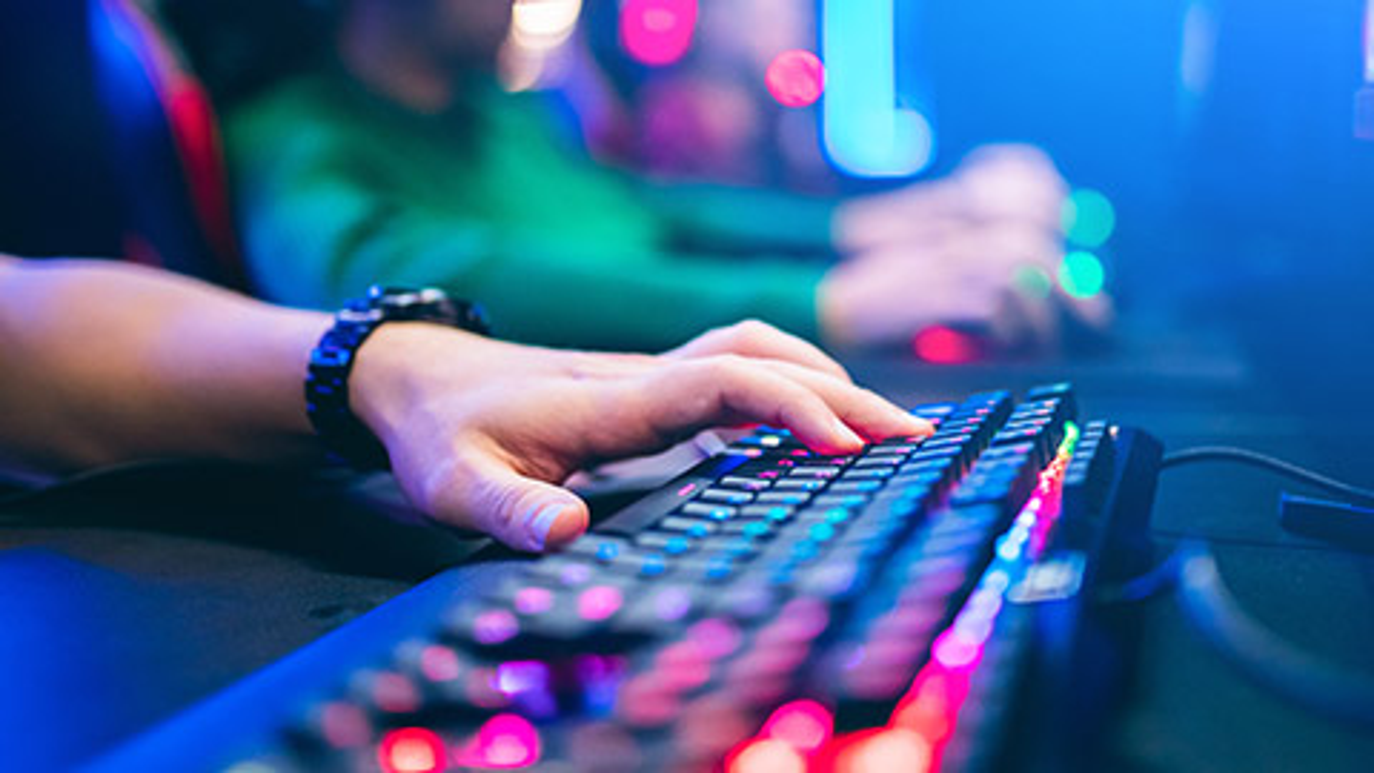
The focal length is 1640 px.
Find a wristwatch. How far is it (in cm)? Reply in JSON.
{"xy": [344, 356], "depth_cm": 56.4}
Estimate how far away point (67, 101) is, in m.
0.806
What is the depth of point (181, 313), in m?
0.613
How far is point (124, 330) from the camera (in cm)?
59.8
